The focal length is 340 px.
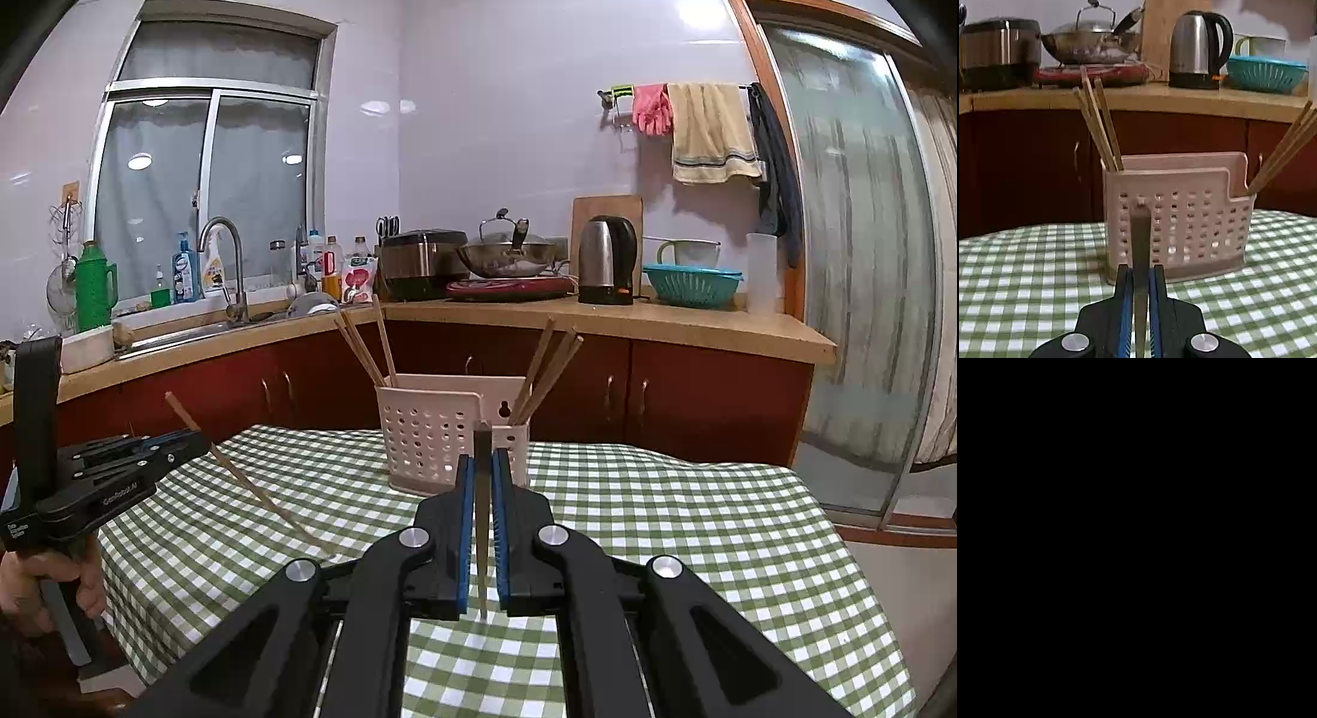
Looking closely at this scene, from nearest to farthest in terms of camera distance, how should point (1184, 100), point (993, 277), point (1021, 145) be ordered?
point (993, 277) < point (1184, 100) < point (1021, 145)

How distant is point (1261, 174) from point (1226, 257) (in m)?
0.115

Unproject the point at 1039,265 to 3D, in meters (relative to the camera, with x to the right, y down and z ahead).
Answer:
(-0.133, 0.116, 0.439)

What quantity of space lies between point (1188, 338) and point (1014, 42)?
1077 millimetres

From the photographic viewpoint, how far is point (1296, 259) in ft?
1.499

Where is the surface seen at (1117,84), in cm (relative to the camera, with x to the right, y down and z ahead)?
(-5.7, -25.9, 92.0)

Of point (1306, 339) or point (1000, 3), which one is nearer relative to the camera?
point (1306, 339)

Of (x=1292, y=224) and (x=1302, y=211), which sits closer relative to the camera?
(x=1292, y=224)

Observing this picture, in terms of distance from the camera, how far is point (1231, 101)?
0.716 meters

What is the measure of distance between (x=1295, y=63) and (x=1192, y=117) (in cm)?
43.6

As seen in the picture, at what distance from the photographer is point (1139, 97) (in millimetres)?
756

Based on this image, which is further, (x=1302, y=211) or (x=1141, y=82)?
(x=1141, y=82)

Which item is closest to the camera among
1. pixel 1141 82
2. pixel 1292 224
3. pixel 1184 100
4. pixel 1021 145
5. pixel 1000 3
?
pixel 1292 224

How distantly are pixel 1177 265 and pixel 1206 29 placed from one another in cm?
72.1

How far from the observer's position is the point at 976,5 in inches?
52.97

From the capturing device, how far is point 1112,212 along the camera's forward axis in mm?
376

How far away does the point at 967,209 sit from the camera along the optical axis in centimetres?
88.4

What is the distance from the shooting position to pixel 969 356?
0.275m

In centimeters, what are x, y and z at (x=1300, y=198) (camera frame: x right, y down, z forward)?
(39.0, 4.4, 76.3)

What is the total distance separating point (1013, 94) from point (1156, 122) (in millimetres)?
376

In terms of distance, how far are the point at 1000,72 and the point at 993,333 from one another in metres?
0.852

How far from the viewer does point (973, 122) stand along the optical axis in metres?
0.878

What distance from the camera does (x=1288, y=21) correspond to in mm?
1116
